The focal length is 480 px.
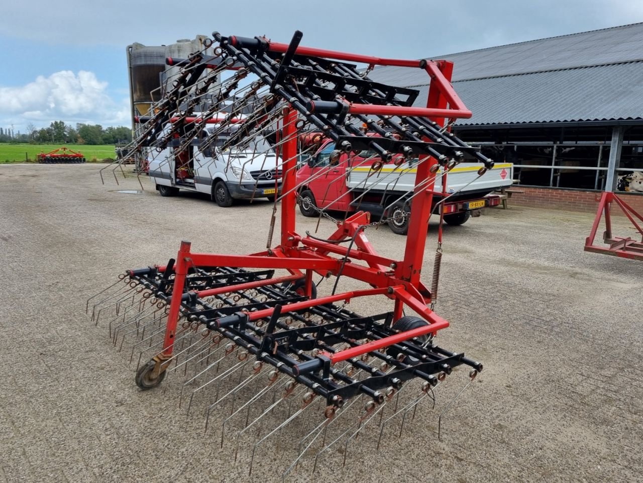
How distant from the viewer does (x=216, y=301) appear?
16.7ft

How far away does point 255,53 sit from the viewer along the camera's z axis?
3555 mm

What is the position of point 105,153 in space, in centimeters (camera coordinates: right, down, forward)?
(-2228, -910, 4991)

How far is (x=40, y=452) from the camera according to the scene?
2.62 metres

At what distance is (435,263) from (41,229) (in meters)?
8.13

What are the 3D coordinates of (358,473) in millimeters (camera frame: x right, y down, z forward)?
(193, 1195, 2492)

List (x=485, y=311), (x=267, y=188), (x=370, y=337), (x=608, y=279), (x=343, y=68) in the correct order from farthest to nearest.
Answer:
(x=267, y=188)
(x=608, y=279)
(x=485, y=311)
(x=343, y=68)
(x=370, y=337)

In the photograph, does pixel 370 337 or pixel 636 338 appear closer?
pixel 370 337

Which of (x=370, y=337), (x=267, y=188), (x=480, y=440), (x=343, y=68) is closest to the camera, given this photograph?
(x=480, y=440)

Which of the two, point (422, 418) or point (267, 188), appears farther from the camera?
point (267, 188)

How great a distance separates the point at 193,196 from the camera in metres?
15.2

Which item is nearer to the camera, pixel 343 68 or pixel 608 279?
pixel 343 68

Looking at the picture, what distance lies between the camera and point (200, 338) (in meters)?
4.07

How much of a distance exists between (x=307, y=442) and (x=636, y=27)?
2157 centimetres

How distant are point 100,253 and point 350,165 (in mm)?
4850

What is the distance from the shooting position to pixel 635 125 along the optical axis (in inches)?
457

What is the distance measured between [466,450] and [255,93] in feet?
9.27

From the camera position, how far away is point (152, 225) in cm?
971

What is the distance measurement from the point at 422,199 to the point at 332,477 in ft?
6.92

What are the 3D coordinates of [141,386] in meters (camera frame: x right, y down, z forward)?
(-1.19, 0.96, 3.19)

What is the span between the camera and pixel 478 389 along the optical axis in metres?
3.43

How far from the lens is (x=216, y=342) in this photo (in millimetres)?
3256

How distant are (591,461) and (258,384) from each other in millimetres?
2074
